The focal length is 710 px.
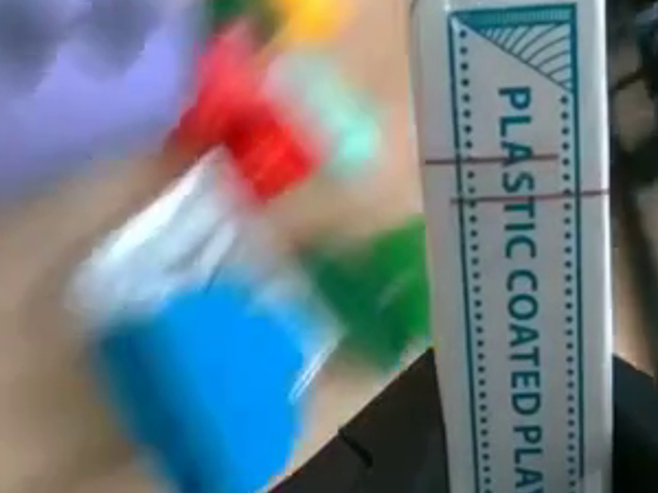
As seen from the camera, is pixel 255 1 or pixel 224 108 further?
pixel 255 1

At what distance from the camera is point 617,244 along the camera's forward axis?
0.592 m

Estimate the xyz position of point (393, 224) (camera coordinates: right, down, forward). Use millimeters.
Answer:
(35, -11, 371)

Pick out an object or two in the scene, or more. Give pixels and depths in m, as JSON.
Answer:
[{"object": "card box", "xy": [509, 239], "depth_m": 0.071}]

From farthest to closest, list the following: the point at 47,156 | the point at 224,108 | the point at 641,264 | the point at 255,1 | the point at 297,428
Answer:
the point at 641,264 → the point at 255,1 → the point at 224,108 → the point at 297,428 → the point at 47,156

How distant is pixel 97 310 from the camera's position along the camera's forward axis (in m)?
0.226

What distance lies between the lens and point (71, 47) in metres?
0.163

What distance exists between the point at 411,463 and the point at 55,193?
0.657ft

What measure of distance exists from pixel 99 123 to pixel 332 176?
0.184 m

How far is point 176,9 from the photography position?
18.8 centimetres

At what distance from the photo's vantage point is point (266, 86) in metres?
0.278

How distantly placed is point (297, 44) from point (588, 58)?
0.288 meters

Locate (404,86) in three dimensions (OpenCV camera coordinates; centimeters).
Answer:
(4.4, -9.1, 40.3)

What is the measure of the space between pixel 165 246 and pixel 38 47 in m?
0.099

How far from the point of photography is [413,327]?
32.8 centimetres

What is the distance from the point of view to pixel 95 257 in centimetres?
23.0

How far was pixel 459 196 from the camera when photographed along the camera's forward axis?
0.232 ft

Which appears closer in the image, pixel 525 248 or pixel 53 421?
pixel 525 248
